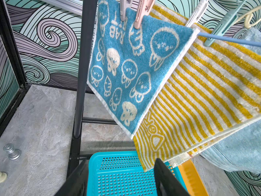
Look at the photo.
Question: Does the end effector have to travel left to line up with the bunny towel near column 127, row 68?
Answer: no

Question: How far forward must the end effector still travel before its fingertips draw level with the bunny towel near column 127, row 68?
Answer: It's 19.8 centimetres.

